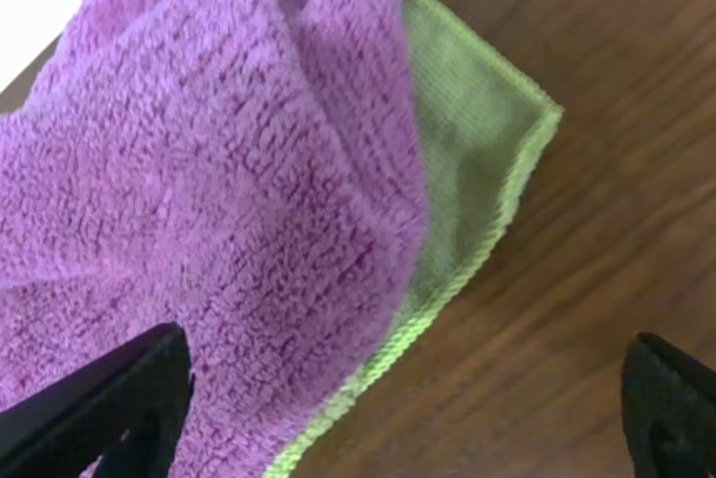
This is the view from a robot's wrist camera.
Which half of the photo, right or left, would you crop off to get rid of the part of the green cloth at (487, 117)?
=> right
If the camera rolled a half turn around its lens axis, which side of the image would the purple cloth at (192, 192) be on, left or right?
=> right
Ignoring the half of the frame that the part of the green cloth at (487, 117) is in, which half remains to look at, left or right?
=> left
